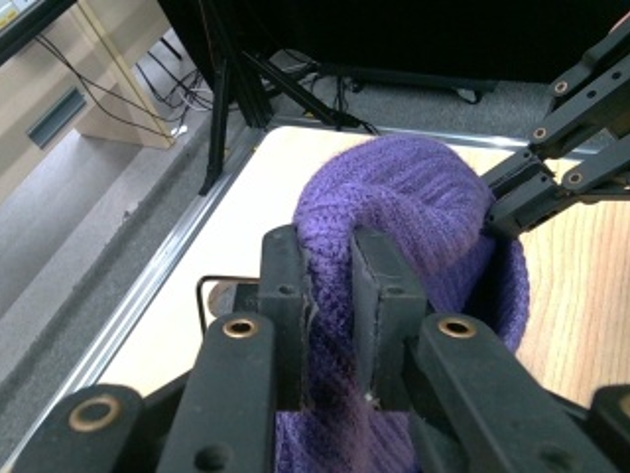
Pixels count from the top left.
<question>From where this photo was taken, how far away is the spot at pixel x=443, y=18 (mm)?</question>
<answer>1149mm</answer>
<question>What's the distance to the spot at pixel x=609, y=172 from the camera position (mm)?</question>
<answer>180mm</answer>
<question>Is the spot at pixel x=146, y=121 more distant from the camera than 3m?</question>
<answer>no</answer>
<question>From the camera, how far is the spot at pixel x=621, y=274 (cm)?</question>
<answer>35.9cm</answer>
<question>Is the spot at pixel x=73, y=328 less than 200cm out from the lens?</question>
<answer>yes</answer>
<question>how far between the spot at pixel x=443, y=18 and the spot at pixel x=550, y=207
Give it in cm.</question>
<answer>112.7cm</answer>
